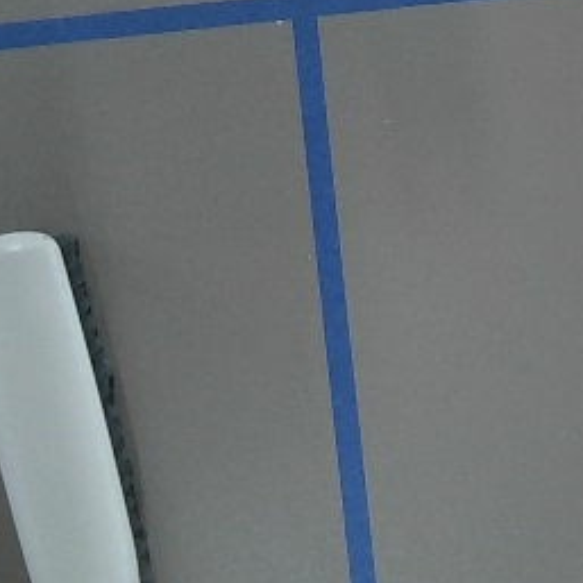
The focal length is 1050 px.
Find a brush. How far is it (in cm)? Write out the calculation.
Position in the image: (14, 289)
Edges: (24, 553), (132, 528)
Apparent span = sqrt((132 - 24)^2 + (553 - 528)^2) = 111 px
Actual span: about 3.8 cm
Distance = focal length * actual span / apparent span = 1050 * 3.8 / 111 = 35.9 cm
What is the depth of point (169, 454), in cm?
41.4
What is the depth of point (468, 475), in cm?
41.6
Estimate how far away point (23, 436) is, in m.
0.360
